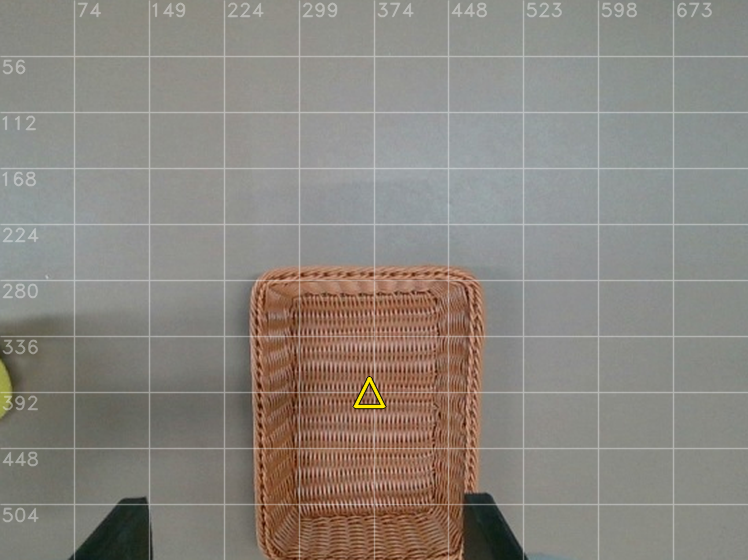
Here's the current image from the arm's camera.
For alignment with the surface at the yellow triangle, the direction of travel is right.
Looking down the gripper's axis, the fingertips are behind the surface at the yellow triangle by 43.9 cm.
